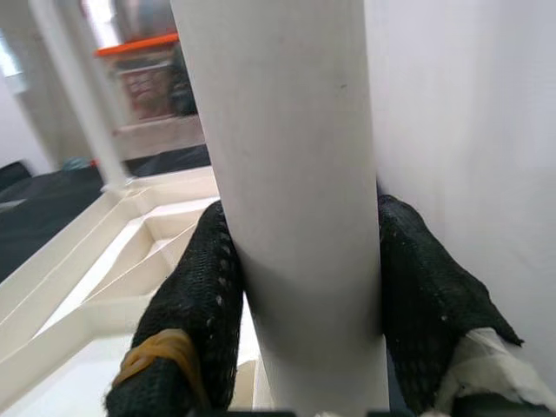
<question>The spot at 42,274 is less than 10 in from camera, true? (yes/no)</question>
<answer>no</answer>
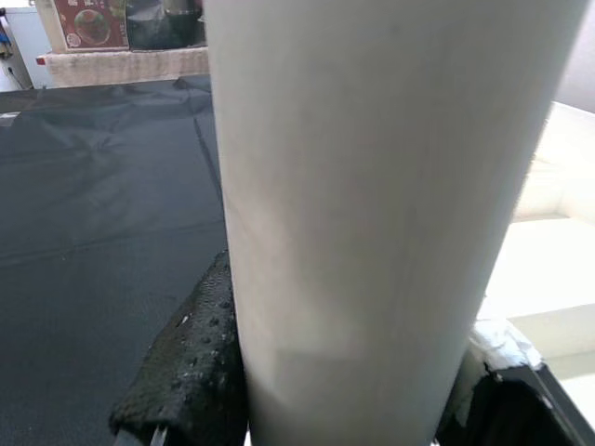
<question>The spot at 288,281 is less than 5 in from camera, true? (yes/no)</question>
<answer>yes</answer>
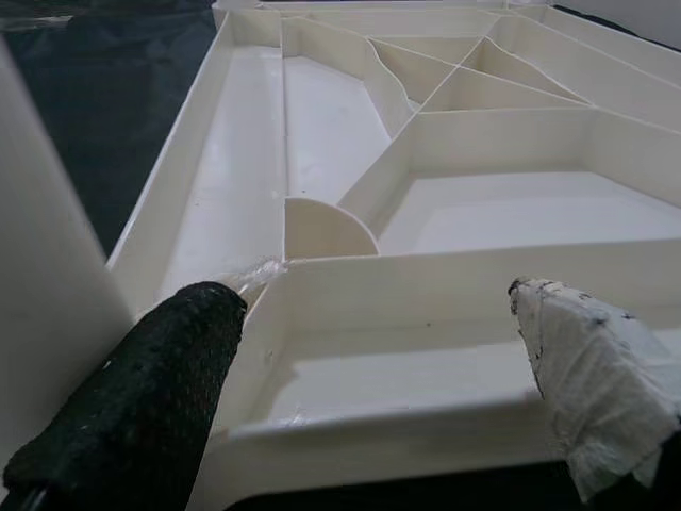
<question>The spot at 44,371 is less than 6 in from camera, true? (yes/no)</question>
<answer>yes</answer>
